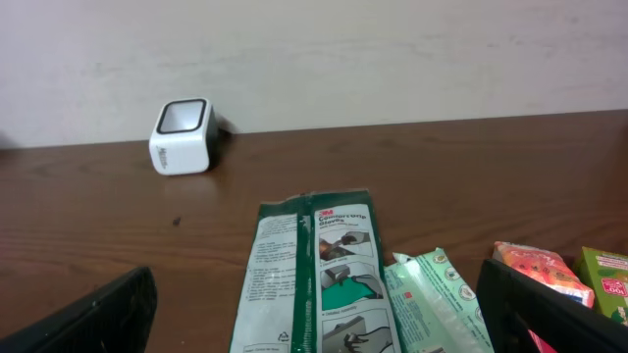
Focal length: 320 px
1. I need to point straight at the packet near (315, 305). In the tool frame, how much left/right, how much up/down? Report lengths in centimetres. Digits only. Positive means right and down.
[0.3, 13.7]
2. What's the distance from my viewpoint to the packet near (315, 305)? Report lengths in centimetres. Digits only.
26.4
